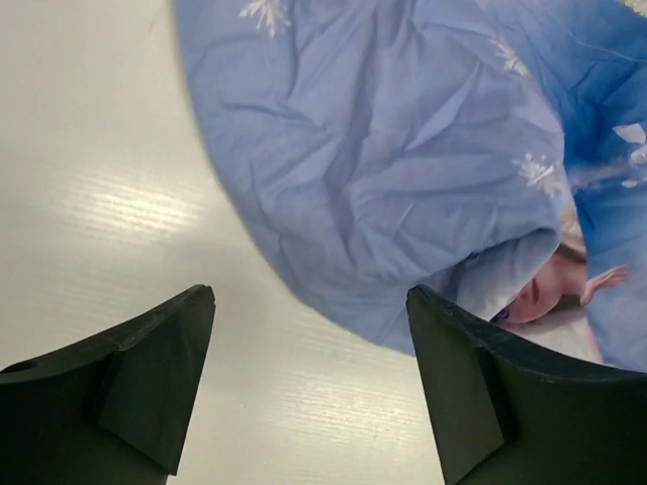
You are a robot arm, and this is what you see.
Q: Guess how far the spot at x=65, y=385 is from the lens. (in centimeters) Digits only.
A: 6.6
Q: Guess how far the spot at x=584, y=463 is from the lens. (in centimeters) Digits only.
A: 5.5
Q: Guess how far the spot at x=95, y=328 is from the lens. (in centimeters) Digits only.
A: 22.6
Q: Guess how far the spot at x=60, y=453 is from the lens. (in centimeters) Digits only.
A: 6.7
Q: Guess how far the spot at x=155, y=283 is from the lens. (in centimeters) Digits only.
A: 23.3
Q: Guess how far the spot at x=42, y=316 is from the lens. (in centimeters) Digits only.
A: 21.8
